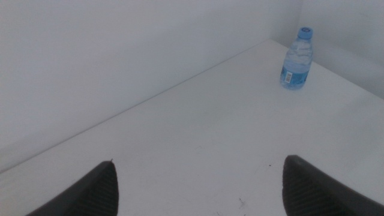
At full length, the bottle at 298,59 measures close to 6 inches.
